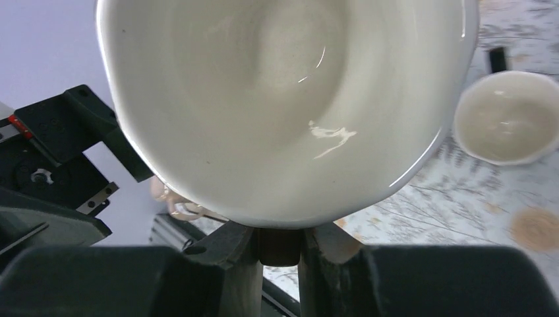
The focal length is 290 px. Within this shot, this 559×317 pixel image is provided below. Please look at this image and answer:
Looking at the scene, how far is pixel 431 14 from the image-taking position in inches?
3.13

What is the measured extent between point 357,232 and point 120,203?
0.627 m

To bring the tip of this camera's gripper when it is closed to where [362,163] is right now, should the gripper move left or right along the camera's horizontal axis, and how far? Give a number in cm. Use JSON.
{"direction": "right", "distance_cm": 2.7}

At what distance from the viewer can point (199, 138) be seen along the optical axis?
3.79 inches

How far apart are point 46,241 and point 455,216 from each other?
405 millimetres

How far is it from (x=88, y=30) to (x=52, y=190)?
545mm

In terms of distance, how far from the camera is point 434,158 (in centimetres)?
38.0

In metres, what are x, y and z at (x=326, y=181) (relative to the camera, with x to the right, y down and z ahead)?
(0.015, 0.006, 0.094)

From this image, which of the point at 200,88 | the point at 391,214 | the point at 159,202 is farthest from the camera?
the point at 159,202

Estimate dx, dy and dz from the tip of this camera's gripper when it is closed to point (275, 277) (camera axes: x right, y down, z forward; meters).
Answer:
(-0.012, 0.193, 0.372)

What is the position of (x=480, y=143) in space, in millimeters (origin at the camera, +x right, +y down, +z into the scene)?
(185, -17, 263)

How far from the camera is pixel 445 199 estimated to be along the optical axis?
1.196ft

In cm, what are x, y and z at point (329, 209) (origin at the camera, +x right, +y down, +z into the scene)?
(1.5, 1.5, 8.8)

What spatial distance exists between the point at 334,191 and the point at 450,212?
33.7 centimetres

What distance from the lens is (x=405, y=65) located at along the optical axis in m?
0.090

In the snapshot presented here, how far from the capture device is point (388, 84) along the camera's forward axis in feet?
0.314

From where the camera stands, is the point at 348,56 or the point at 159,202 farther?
the point at 159,202

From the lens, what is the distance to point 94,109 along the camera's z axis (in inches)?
9.74

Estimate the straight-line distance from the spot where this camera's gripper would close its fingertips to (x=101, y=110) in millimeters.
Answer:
200

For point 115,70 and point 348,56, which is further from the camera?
point 348,56

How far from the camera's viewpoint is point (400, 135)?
8.9 centimetres

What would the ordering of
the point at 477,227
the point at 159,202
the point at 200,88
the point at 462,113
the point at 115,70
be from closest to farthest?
the point at 115,70
the point at 200,88
the point at 462,113
the point at 477,227
the point at 159,202

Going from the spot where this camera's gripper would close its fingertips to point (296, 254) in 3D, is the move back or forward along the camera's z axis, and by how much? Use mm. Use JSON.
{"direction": "back", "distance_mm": 39}

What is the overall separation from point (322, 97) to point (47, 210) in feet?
0.550

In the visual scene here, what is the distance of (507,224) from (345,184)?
1.104 ft

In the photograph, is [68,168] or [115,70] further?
[68,168]

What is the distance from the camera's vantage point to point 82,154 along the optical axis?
252 millimetres
